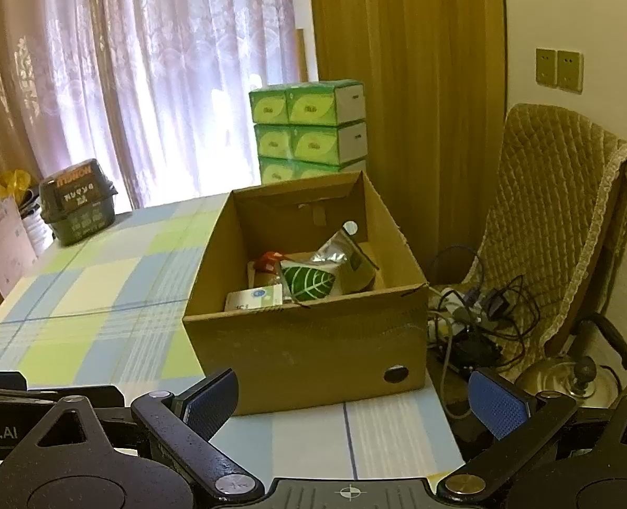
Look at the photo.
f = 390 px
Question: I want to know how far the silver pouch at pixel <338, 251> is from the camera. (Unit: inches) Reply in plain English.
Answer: The distance between the lens and the silver pouch at pixel <338, 251> is 20.3 inches.

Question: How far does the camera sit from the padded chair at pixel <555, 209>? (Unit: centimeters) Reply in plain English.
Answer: The camera is separated from the padded chair at pixel <555, 209> by 70.0 centimeters.

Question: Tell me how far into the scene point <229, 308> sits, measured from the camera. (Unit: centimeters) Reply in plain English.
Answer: From where the picture was taken, point <229, 308> is about 46.2 centimeters away.

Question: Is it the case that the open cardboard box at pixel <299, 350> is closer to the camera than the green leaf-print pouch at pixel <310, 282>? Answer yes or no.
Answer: yes

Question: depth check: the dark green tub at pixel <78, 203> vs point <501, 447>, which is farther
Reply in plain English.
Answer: Seen from the camera, of the dark green tub at pixel <78, 203> and point <501, 447> the further one is the dark green tub at pixel <78, 203>.

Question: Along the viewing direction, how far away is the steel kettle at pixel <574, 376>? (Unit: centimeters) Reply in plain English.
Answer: The steel kettle at pixel <574, 376> appears at a camera distance of 49.8 centimeters.

